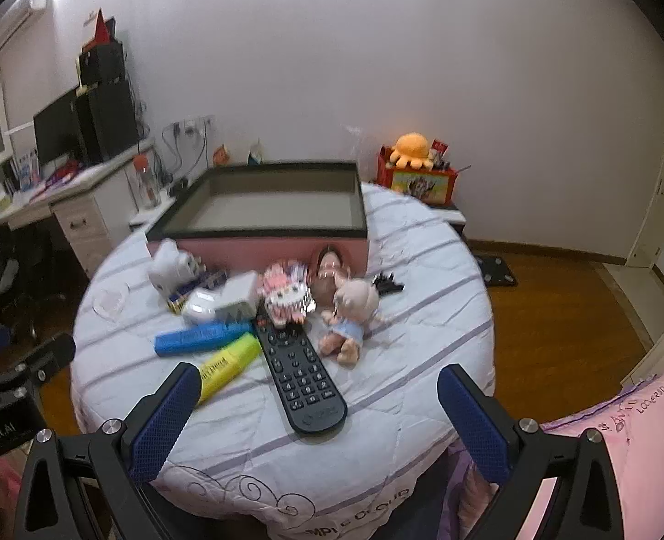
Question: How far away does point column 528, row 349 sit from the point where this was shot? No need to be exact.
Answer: That's 41 in.

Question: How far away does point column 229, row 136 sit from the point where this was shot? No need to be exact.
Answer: That's 47 in.

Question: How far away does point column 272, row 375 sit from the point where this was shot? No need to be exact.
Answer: That's 9 in.

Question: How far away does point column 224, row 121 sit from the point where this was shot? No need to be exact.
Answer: That's 45 in.

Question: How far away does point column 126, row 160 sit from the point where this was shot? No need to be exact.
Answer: That's 38 in.

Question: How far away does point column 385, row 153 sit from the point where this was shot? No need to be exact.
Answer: That's 46 in.

